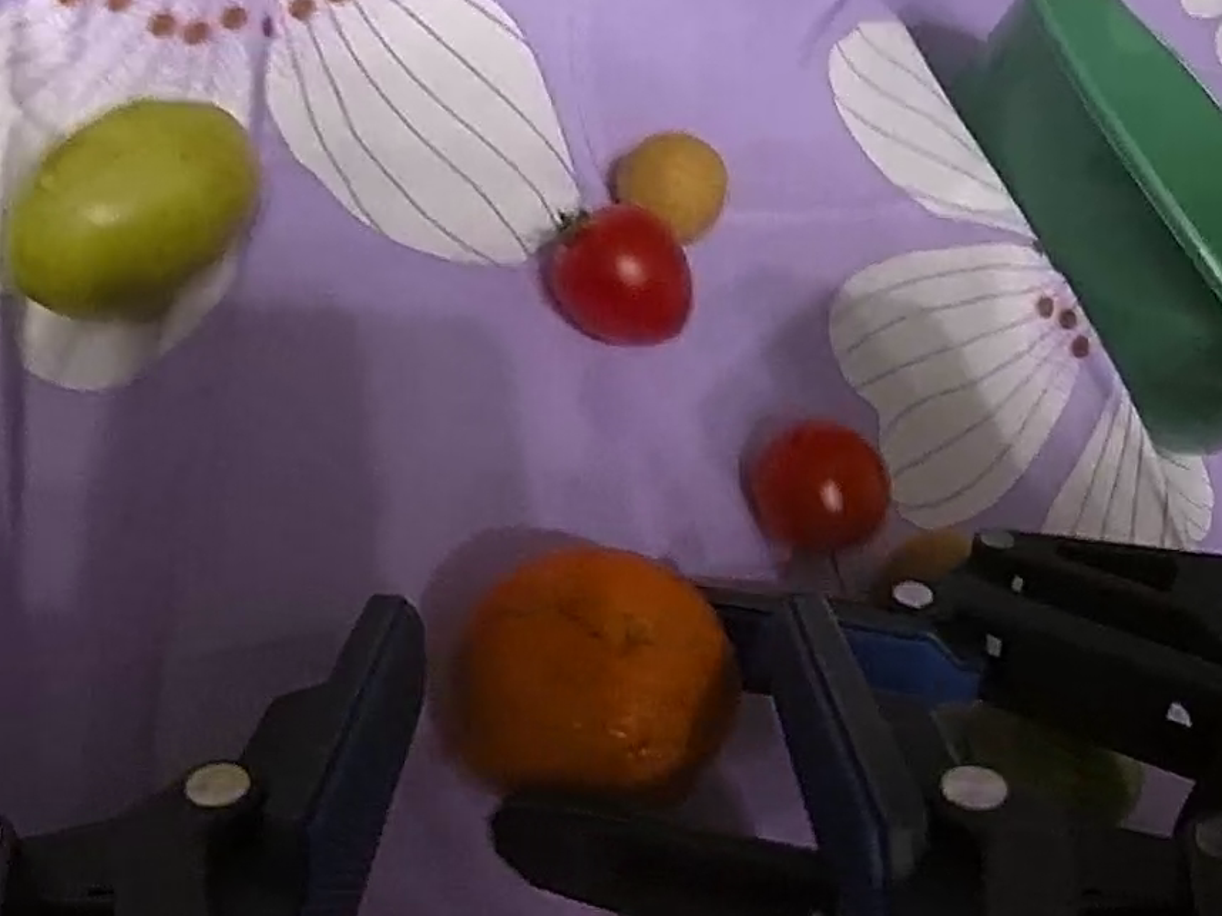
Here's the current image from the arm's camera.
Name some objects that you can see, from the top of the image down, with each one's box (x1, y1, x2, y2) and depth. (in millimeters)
1. green oval fruit: [6, 100, 259, 321], 119 mm
2. small yellow-brown fruit: [611, 132, 728, 245], 196 mm
3. red cherry tomato: [545, 205, 692, 345], 173 mm
4. red cherry tomato: [746, 422, 890, 554], 170 mm
5. green oval fruit: [964, 704, 1144, 825], 153 mm

